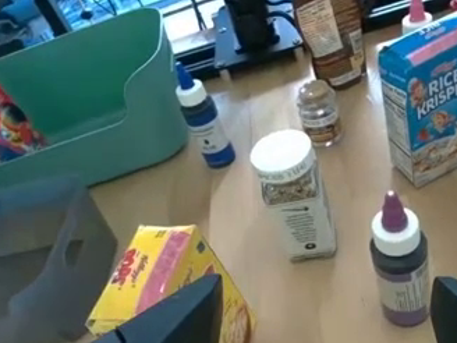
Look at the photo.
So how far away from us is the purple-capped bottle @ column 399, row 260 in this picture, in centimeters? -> 27.0
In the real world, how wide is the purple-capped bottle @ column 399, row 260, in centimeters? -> 3.3
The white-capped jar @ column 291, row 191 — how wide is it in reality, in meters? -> 0.044
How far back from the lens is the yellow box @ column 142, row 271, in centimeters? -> 25.3
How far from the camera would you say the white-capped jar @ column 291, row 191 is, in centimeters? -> 32.6
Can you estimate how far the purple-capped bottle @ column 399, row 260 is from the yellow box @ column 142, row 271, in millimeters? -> 149
